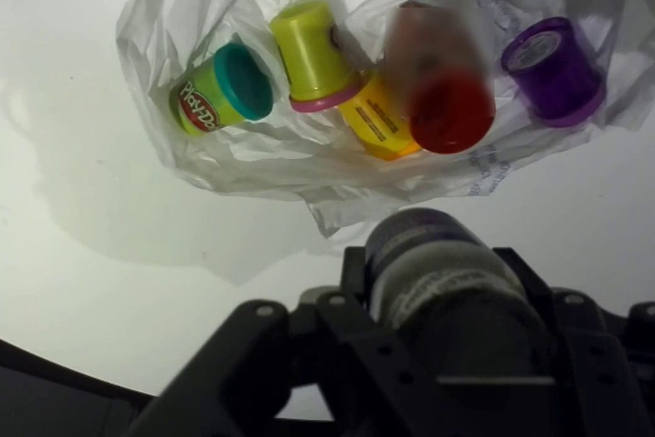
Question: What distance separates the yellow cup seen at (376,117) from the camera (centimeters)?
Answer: 30.6 centimetres

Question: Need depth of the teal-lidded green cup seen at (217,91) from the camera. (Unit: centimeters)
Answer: 28.6 centimetres

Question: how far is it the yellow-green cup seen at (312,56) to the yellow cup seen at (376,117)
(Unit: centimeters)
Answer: 5.9 centimetres

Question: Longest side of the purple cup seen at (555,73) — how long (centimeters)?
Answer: 6.3 centimetres

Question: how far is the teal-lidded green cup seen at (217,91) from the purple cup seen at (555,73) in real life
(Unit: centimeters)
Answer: 21.4 centimetres

